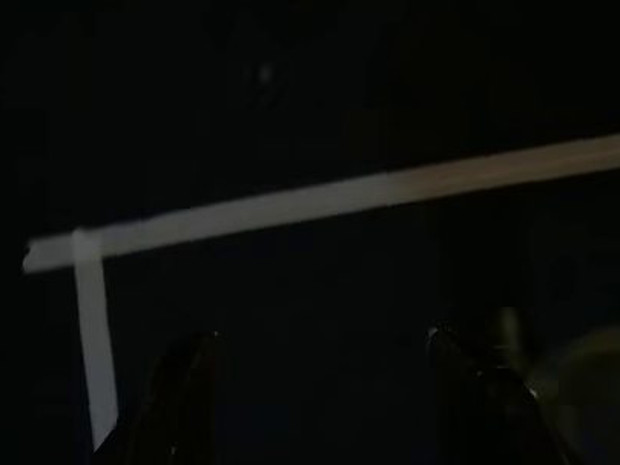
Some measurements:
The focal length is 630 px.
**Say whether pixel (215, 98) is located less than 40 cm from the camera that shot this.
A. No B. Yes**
A

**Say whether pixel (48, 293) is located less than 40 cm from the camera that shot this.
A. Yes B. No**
B

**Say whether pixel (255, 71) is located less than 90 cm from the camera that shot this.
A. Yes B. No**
A

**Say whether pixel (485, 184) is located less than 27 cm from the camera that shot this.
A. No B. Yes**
A

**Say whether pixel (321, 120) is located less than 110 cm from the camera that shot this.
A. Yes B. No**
A

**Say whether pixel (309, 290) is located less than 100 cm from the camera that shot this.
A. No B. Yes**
B

